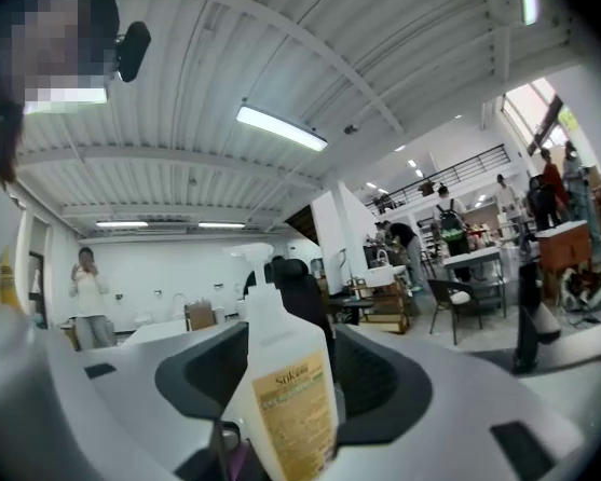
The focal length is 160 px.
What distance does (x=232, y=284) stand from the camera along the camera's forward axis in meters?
5.052

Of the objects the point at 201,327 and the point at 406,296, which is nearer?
the point at 406,296

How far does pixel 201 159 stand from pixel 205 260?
142.53 inches

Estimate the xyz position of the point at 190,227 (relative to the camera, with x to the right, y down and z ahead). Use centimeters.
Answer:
(-338.6, -43.8, 439.6)

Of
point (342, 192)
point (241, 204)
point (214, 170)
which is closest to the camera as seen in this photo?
point (214, 170)

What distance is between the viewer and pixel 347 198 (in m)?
3.304

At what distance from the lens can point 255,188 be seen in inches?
134.70

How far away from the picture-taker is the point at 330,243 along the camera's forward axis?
391.5cm

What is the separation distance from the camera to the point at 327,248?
3.856 meters

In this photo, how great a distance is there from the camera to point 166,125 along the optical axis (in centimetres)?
138.1

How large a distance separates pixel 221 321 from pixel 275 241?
11.214 ft

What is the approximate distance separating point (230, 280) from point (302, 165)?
421.7 cm

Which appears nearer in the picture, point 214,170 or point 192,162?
point 192,162

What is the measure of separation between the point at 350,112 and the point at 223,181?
247.6 cm

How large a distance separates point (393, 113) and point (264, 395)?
313.6 cm

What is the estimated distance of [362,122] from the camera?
2.119 meters

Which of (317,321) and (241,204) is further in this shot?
(241,204)

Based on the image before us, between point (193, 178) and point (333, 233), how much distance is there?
3.282 m

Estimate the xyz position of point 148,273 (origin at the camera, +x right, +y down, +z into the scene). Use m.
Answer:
(-4.312, 0.918, 3.484)

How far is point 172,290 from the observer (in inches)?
150.57

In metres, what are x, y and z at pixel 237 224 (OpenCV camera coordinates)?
(-1.746, -0.446, 4.348)

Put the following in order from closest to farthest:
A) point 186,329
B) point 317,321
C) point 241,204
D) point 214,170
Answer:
point 317,321 < point 186,329 < point 214,170 < point 241,204

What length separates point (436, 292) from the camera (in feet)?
4.746
